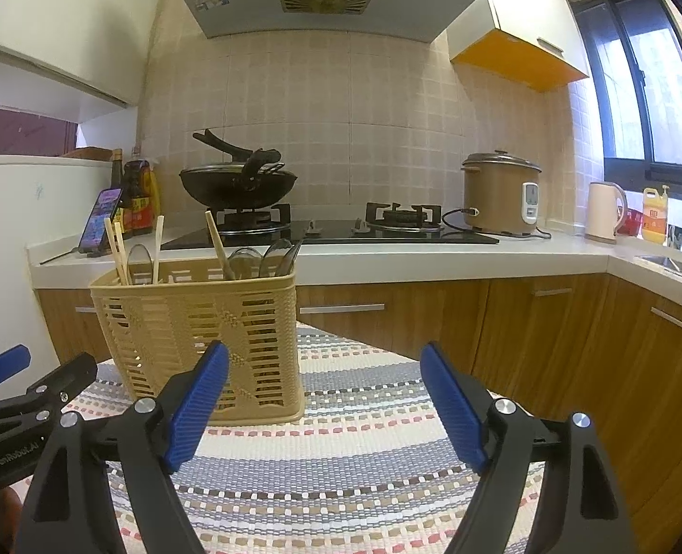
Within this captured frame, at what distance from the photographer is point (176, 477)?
0.562ft

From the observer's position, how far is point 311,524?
15.1 centimetres

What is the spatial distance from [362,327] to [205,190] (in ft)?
1.550

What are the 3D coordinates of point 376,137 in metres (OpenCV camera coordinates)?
(0.133, -0.508, 0.981)

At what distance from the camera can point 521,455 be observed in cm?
5.2

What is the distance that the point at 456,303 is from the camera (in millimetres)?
539

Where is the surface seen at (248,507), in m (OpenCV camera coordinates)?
(-0.065, 0.171, 0.159)

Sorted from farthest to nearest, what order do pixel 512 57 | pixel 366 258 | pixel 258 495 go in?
1. pixel 512 57
2. pixel 366 258
3. pixel 258 495

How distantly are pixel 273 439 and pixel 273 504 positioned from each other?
0.071 m

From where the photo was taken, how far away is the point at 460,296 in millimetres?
536

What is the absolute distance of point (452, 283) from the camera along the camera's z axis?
522 mm

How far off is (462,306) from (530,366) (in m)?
0.330

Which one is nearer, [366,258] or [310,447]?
[310,447]

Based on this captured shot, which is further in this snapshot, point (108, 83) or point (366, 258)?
point (108, 83)

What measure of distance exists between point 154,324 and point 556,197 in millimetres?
1498

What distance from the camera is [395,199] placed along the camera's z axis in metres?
1.055

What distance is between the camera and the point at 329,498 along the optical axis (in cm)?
17.4

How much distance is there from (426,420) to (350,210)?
878 mm

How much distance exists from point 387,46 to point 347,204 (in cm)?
67.9

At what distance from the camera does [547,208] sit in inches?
44.83

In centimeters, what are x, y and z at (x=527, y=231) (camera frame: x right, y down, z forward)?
(57.8, -13.6, 77.0)

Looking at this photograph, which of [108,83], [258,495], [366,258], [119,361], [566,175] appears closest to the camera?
[258,495]

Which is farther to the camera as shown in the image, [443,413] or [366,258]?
[366,258]
